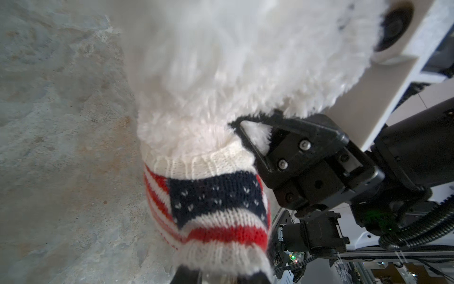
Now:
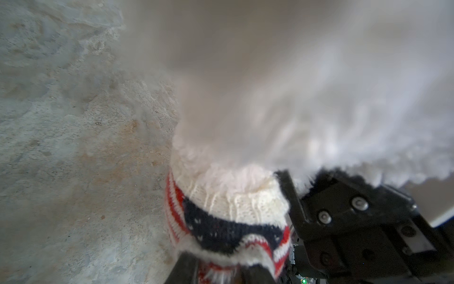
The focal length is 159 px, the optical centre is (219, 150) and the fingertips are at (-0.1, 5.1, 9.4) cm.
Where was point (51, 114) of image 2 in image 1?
[51, 114]
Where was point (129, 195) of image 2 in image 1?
[127, 183]
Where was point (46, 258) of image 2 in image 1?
[59, 236]
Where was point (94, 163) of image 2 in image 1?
[94, 156]
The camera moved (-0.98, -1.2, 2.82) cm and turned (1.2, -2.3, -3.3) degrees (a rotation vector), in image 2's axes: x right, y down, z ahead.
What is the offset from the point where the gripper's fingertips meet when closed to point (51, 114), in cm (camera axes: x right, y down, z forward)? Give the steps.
In image 1: (51, 114)
Lens distortion: small
Without the rotation = (51, 114) rotated by (-1.2, 2.3, 3.3) degrees = (67, 110)
Shift in x = 67 − 51 = 16 px
Pixels from centre = 67 − 219 = -152 px
Depth = (focal length × move right − pixels from centre × move ahead) / shift = (159 × (-0.98) − (-152) × 2.82) / 16 = (-155.82 − (-428.64)) / 16 = 272.82 / 16 = 17.1 cm
Right of the camera = (x − centre x) × depth / focal length = (51 − 219) × 17.1 / 159 = -18.1 cm
Down from the camera = (y − centre y) × depth / focal length = (114 − 150) × 17.1 / 159 = -3.9 cm
Offset = (right, down, depth) − fingertips = (-18.1, -3.9, 17.1) − (-0.1, 5.1, 9.4) = (-18.0, -9.0, 7.7) cm
If I closed now, would that point be between the fingertips? no
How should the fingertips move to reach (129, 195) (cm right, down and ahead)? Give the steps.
In image 1: (127, 183)
Lens distortion: small
Without the rotation = (127, 183) rotated by (-1.2, 2.3, 3.3) degrees = (133, 181)
Shift in y = 181 − 195 = -14 px
Pixels from centre = 181 − 150 = 31 px
Depth = (focal length × move down − pixels from centre × move ahead) / shift = (159 × (-1.2) − 31 × 2.82) / (-14) = (-190.8 − 87.42) / (-14) = -278.22 / (-14) = 19.9 cm
Right of the camera ≈ -11.2 cm
Down from the camera ≈ 5.2 cm
Offset = (right, down, depth) − fingertips = (-11.2, 5.2, 19.9) − (-0.1, 5.1, 9.4) = (-11.1, 0.1, 10.5) cm
If I closed now, would that point be between the fingertips? no
